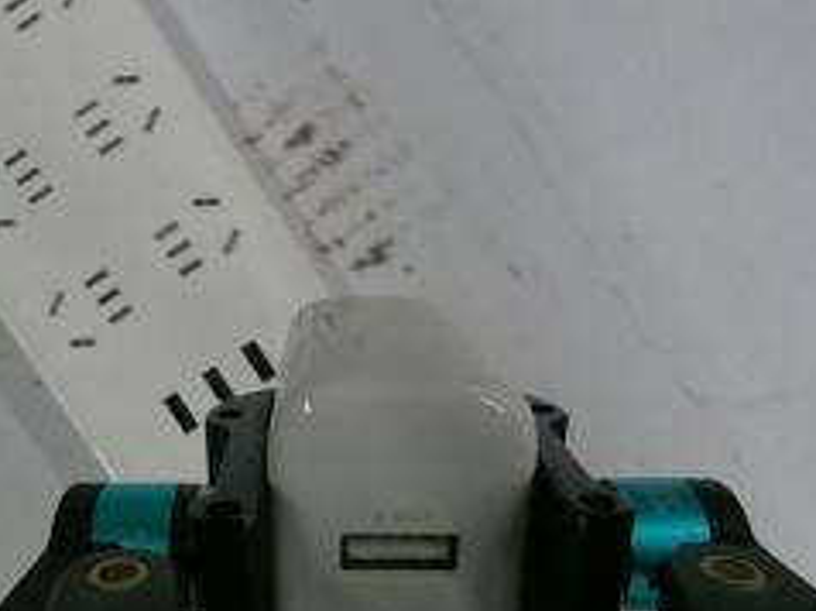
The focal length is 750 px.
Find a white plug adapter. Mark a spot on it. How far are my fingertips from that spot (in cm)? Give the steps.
Where the fingertips would meet: at (359, 451), depth ≈ 11.2 cm
White plug adapter: at (406, 441), depth ≈ 8.2 cm
Ahead = object depth - fingertip depth = 8.2 - 11.2 = -3.0 cm
Right of the fingertips ≈ 0.3 cm
Down from the fingertips ≈ -0.3 cm
Straight-line distance = sqrt(ahead^2 + right^2 + down^2) = sqrt((-3.0)^2 + 0.3^2 + (-0.3)^2) = 3.0 cm
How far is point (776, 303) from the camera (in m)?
0.249
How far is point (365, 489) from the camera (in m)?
0.084
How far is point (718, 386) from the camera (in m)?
0.251
